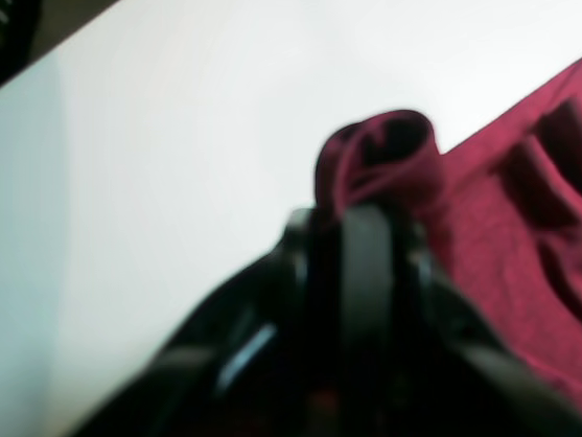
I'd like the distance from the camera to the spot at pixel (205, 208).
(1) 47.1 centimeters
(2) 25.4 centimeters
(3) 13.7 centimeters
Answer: 2
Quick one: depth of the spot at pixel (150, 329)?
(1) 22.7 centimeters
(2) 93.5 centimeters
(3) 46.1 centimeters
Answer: 1
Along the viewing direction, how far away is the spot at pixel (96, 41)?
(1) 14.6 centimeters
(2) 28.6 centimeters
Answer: 2
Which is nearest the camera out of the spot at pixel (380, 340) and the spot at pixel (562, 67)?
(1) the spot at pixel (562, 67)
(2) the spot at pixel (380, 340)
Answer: 2
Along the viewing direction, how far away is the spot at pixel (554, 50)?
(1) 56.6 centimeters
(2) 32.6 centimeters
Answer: 2
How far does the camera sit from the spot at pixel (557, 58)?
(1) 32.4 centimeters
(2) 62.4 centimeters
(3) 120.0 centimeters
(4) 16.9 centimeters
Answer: 1
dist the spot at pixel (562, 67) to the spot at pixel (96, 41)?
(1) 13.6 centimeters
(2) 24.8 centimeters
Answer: 2
